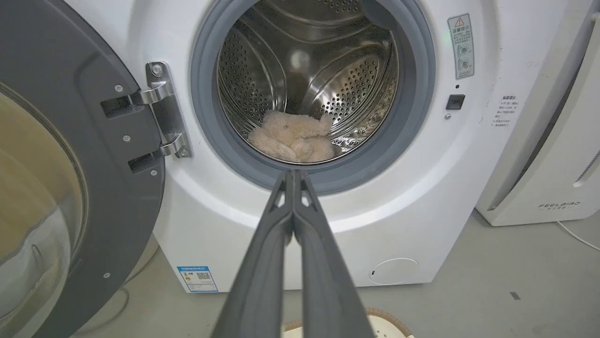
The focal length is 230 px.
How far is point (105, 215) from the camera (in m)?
0.28
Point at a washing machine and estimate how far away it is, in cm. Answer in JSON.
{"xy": [142, 81], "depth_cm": 30.1}
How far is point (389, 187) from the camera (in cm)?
42.2
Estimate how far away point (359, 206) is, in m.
0.44
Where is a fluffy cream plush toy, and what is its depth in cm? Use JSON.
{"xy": [290, 139], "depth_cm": 51.4}
